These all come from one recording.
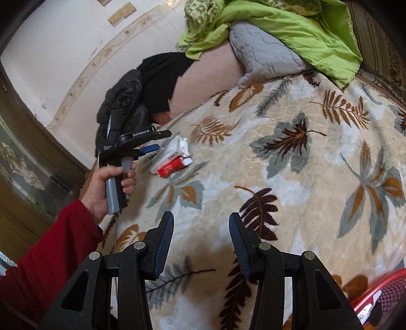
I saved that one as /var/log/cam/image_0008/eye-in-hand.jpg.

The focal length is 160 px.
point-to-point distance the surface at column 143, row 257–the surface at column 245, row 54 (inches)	23.2
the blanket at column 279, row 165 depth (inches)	8.8
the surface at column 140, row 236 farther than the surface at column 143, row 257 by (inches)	8.5
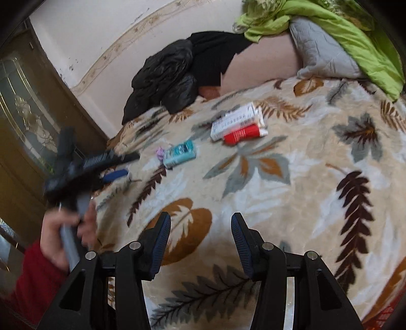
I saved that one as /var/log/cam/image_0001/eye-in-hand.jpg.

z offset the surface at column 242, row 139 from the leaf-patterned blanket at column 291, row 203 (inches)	4.9
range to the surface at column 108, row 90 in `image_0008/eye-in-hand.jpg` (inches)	29.6
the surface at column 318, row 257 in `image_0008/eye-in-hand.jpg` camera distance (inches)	4.7
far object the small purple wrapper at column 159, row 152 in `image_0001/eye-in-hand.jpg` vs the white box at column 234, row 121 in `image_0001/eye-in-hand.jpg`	small purple wrapper
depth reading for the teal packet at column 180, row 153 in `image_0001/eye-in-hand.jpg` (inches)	13.0
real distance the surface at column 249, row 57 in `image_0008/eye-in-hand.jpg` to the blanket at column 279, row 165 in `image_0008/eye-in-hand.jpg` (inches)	16.1
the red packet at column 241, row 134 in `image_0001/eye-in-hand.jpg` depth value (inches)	10.8
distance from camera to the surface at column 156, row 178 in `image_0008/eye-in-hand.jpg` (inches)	15.2
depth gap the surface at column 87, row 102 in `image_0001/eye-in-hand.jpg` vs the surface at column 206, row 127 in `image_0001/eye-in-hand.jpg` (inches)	18.7
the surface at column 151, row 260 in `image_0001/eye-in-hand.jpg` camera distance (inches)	2.6
